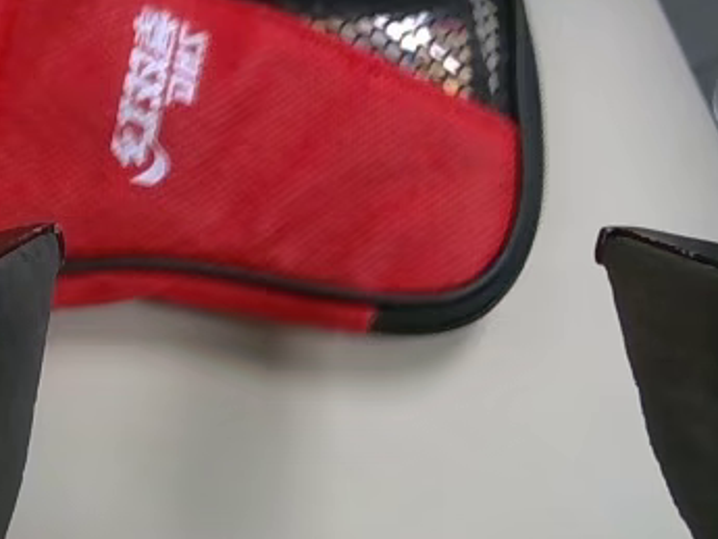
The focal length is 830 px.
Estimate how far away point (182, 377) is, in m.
0.160
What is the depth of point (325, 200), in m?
0.174
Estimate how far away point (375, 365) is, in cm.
16.7
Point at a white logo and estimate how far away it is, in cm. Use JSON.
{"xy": [157, 94], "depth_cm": 17.1}
